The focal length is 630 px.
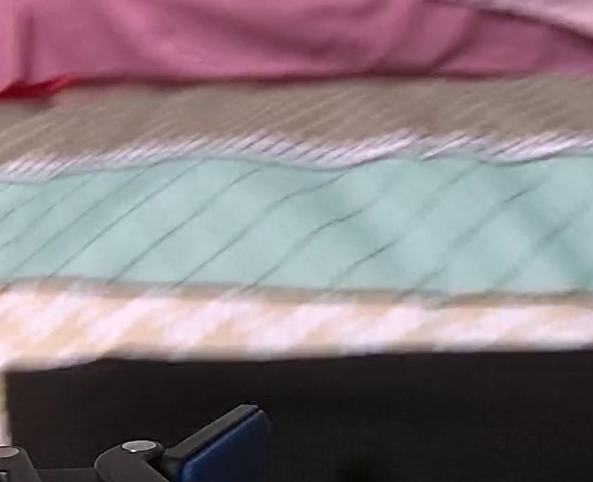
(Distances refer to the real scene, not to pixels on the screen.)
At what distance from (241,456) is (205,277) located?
0.560 ft

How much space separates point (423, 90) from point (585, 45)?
0.44 m

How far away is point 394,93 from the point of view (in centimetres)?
36.1

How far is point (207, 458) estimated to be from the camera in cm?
11.6

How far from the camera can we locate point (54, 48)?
2.750 feet

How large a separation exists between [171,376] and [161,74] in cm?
64.2

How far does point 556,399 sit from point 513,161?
0.13 metres

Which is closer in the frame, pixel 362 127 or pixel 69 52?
pixel 362 127

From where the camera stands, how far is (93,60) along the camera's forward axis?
0.83 m

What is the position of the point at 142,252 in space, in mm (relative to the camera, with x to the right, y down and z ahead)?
(-78, 5, 308)

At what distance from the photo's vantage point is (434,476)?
0.689 feet

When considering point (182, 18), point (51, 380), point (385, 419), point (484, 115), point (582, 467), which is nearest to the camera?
point (582, 467)

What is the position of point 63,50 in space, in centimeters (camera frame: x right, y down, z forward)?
(-34.9, -26.8, 83.7)

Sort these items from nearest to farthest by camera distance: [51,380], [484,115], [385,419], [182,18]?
[385,419], [51,380], [484,115], [182,18]

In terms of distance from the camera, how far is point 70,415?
0.838ft

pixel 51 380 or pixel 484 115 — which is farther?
pixel 484 115

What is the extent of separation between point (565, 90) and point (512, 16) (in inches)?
15.94

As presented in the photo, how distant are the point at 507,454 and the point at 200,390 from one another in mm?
126

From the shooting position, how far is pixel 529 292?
25.2 centimetres

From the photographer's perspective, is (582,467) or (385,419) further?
(385,419)

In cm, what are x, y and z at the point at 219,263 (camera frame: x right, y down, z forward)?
(-3.7, 1.0, 29.7)

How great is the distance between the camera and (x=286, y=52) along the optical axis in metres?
0.77

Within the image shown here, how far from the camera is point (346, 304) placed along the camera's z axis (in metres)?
0.27
